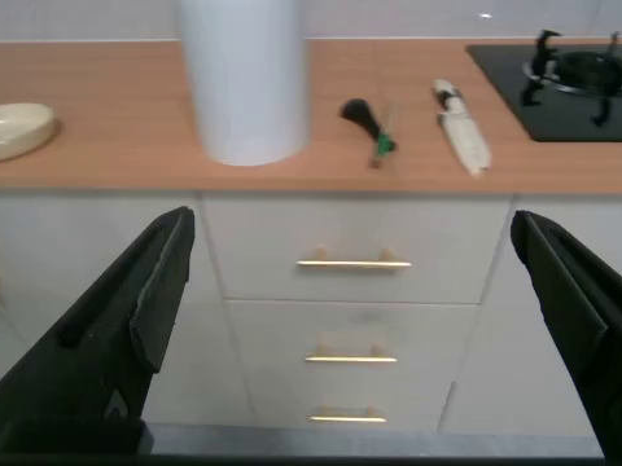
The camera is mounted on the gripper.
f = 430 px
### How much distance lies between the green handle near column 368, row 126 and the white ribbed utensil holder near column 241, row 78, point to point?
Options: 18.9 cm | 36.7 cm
18.9 cm

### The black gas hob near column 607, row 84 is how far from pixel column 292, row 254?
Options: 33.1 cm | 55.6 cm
55.6 cm

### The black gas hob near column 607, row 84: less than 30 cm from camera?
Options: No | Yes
No

